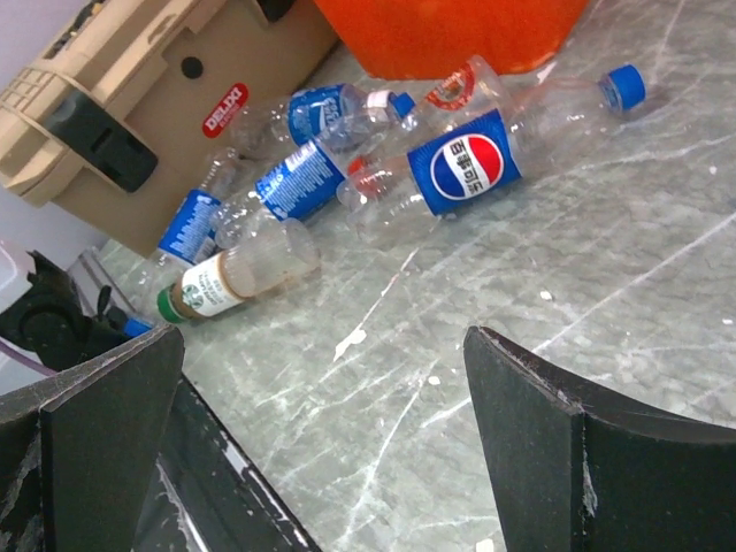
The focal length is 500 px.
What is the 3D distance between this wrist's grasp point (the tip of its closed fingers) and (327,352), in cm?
26.6

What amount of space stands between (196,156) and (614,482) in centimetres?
58.9

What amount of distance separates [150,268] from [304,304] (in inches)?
10.55

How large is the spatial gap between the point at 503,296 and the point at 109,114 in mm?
418

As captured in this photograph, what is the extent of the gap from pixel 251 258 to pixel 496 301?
8.63 inches

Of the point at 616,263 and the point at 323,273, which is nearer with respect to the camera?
the point at 616,263

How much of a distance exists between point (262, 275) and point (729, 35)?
410mm

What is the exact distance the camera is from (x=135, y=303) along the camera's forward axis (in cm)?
60.1

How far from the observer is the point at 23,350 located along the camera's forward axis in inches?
18.20

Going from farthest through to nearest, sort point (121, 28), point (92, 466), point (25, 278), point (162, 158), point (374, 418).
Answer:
1. point (162, 158)
2. point (121, 28)
3. point (25, 278)
4. point (374, 418)
5. point (92, 466)

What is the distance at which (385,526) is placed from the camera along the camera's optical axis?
313mm

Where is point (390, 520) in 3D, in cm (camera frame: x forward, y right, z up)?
(31.4, 1.4, -15.3)

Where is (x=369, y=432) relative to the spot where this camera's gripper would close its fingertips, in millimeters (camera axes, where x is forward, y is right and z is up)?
(203, 14, -92)

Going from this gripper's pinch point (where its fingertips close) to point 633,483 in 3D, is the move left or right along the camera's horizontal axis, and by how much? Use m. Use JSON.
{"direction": "right", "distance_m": 0.048}

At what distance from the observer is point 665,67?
39.1 centimetres

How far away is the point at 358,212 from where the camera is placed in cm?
41.5

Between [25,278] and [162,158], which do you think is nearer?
[25,278]

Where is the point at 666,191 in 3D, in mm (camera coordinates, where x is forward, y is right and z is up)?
(338, 197, 56)

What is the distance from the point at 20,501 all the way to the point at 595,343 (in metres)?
0.304

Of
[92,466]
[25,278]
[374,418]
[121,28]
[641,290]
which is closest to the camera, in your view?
[92,466]

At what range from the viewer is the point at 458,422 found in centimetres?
32.5

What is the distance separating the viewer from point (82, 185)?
49.9cm

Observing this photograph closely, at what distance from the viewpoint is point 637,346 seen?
0.296 metres

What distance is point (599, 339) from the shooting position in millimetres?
309

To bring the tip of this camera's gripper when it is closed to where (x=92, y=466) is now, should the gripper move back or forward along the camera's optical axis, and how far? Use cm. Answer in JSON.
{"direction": "back", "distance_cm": 5.4}

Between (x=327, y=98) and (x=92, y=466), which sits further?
(x=327, y=98)

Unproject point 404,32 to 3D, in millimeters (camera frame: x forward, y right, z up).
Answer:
(490, 35, 239)
